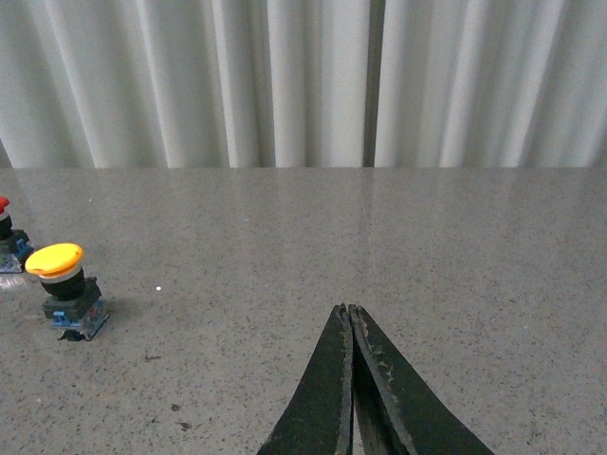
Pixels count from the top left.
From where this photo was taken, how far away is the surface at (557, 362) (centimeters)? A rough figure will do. The surface at (557, 362) sits about 29 cm away.
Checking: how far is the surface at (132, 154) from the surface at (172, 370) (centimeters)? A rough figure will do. My estimate is 54 cm.
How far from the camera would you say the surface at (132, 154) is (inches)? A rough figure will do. It's 28 in away.
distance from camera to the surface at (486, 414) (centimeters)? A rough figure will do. Roughly 25 cm.
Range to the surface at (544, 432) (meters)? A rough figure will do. Estimated at 0.24 m.
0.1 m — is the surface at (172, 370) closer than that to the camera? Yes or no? no
